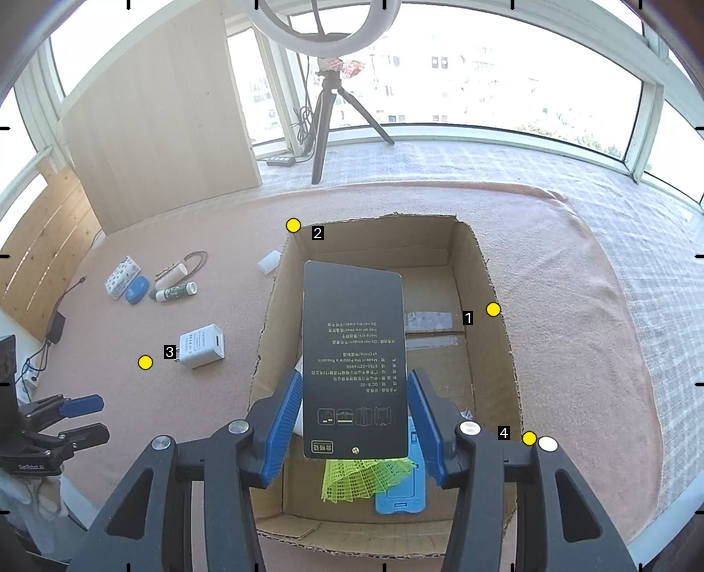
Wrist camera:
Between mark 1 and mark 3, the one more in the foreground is mark 1.
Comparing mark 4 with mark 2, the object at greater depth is mark 2.
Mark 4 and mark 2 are 367 mm apart.
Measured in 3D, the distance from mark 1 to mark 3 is 383 mm.
